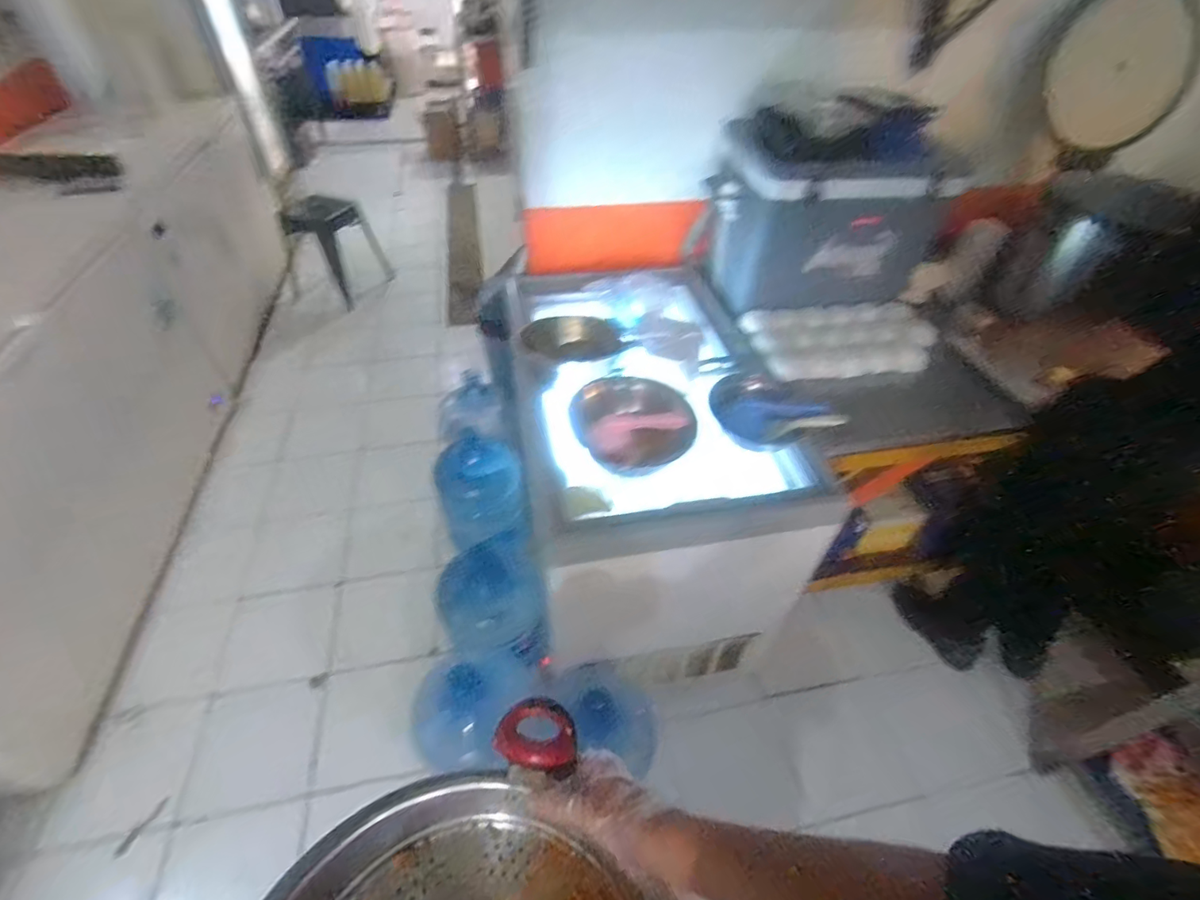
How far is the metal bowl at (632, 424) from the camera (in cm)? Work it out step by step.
Edge pixels: (570, 424), (697, 424)
Actual size ≈ 25.6 cm
Apparent size = 697 - 570 = 127 px
Focal length ≈ 530 px
Distance = focal length · actual size / apparent size = 530 · 25.6 / 127 = 106.8 cm
